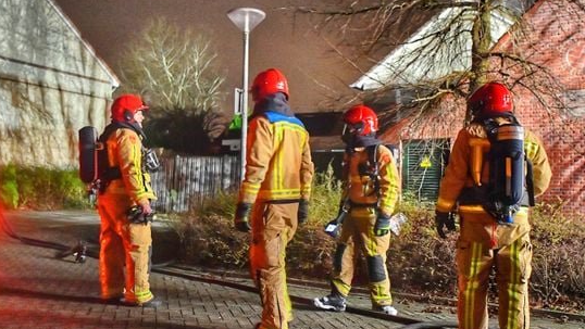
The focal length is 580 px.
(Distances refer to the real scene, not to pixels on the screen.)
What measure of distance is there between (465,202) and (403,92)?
19.7 feet

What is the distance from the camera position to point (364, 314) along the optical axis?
219 inches

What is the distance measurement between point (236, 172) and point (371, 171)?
505 inches

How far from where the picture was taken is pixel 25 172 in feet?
60.3

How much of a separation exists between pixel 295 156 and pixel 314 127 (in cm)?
2556

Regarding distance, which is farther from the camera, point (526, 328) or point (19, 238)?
point (19, 238)

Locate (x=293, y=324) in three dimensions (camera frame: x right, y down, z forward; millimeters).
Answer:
(6, 1410, 5125)

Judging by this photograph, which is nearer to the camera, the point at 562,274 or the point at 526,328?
the point at 526,328

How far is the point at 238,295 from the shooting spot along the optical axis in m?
6.49

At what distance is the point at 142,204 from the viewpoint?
5474 millimetres

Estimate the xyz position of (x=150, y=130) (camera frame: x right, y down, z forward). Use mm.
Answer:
(-7616, -1811, 31376)

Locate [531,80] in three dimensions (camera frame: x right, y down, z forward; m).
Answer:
(3.62, -1.27, 8.70)

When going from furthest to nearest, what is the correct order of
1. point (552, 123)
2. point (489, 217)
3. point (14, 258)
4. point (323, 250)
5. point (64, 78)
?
point (64, 78)
point (552, 123)
point (14, 258)
point (323, 250)
point (489, 217)

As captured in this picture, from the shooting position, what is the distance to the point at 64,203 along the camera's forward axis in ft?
61.7

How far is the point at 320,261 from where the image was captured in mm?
7288

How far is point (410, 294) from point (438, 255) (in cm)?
55

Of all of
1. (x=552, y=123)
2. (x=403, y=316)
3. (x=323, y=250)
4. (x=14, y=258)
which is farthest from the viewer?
(x=552, y=123)

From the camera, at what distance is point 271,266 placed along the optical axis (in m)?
4.33

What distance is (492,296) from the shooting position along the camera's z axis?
20.1 ft

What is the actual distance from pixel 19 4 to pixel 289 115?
22507 mm

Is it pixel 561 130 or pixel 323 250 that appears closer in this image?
pixel 323 250

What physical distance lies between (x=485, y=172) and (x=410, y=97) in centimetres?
586

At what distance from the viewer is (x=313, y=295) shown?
21.5ft
